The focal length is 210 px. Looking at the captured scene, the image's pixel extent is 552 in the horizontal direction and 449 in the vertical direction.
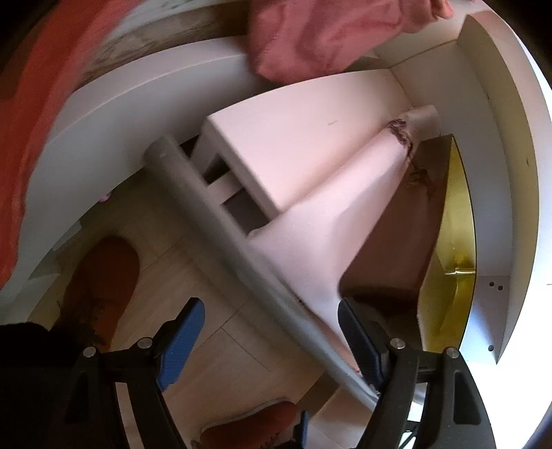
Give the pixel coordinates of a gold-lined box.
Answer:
[448,259]

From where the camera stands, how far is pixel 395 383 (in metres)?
0.05

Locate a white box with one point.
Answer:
(286,145)

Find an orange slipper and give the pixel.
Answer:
[103, 276]

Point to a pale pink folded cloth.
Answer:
[328, 221]

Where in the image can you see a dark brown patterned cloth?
(396, 241)

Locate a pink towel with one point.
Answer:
(328, 31)
